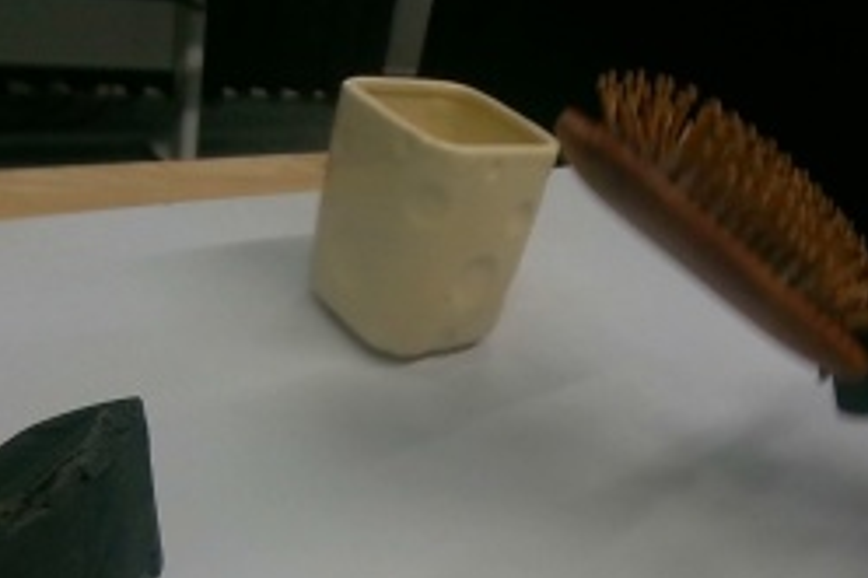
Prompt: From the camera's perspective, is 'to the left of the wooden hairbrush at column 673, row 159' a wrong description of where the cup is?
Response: no

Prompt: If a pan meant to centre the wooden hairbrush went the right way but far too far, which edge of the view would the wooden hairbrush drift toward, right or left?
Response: left

